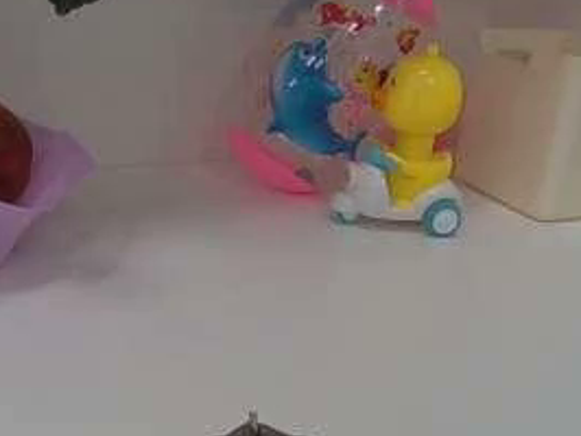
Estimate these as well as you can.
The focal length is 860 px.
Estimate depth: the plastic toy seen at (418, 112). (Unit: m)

0.565m

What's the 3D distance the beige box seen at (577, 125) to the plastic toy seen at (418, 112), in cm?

13.3cm

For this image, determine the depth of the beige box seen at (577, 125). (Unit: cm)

62.3cm

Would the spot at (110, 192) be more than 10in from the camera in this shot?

yes

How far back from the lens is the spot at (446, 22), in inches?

30.8in

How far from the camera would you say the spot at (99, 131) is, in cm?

64.6cm

